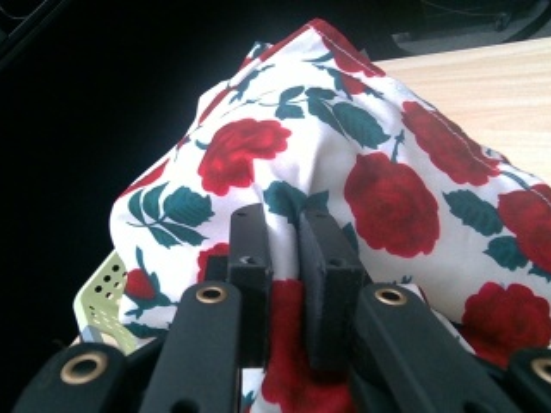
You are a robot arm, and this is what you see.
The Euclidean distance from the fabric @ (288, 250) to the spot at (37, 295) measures 1125 mm.
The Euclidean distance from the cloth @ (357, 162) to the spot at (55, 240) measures 1057 mm.
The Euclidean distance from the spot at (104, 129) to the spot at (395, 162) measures 1010 mm.
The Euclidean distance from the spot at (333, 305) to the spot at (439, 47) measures 1805 mm.
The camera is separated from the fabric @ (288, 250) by 92 mm.
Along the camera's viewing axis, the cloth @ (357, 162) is 114 mm out.
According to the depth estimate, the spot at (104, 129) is 975 mm from the camera.
